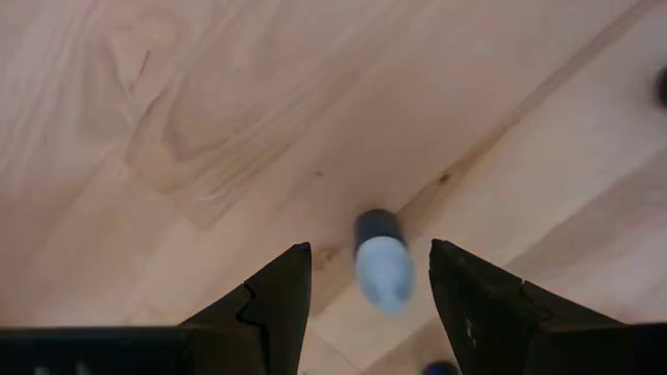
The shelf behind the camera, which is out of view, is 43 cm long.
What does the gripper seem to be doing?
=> It seems to be lining up to pick up a small object from a wooden surface.
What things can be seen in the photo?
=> Gripper fingers, a small two-tone object, partly visible dark objects, a wooden surface
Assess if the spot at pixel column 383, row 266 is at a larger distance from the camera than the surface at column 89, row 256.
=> No
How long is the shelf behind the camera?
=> The shelf behind the camera is 43 cm long.
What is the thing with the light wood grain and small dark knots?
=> It is a wooden surface, such as a tabletop.
